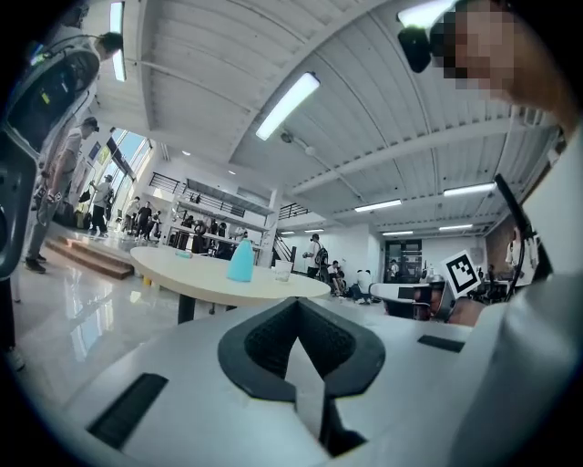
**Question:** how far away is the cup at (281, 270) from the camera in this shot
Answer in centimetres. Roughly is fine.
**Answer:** 53

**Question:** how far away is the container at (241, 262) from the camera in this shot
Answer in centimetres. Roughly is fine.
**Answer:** 42

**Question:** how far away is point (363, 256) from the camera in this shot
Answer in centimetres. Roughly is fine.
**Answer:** 469

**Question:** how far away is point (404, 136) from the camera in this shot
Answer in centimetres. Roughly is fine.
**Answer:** 154

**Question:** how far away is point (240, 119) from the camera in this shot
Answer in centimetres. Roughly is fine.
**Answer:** 185

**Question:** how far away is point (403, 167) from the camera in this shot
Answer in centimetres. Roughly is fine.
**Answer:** 215

